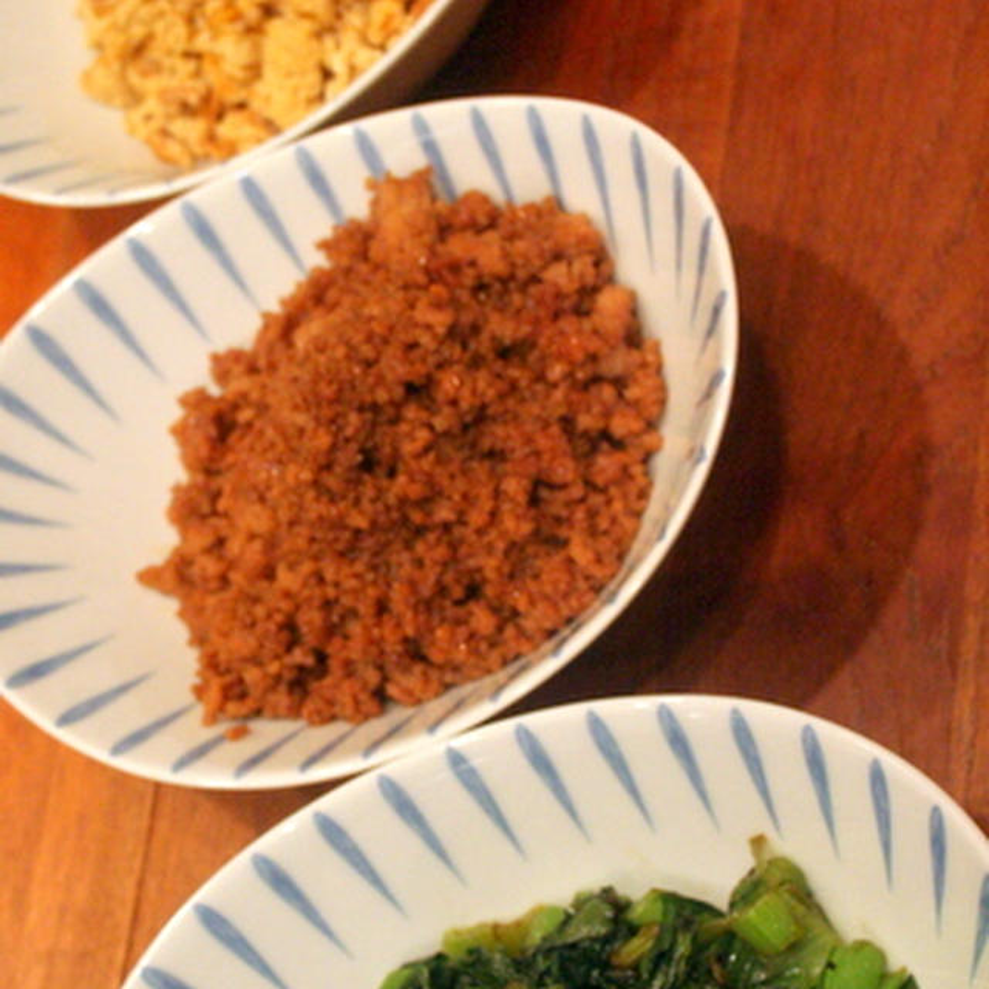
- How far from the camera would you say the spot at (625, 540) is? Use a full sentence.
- Along the camera's viewing axis, the spot at (625, 540) is 36.4 cm out.
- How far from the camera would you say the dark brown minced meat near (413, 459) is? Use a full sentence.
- Along the camera's viewing axis, the dark brown minced meat near (413, 459) is 36.8 cm out.
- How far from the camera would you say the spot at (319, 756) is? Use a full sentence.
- Along the camera's viewing axis, the spot at (319, 756) is 35.5 cm out.
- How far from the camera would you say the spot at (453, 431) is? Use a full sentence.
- Along the camera's viewing axis, the spot at (453, 431) is 37.0 cm out.
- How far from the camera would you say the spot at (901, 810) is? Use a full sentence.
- Along the camera's viewing axis, the spot at (901, 810) is 31.1 cm out.
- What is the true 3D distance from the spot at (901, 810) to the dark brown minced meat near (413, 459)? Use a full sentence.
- The distance separating the spot at (901, 810) and the dark brown minced meat near (413, 459) is roughly 10.8 cm.
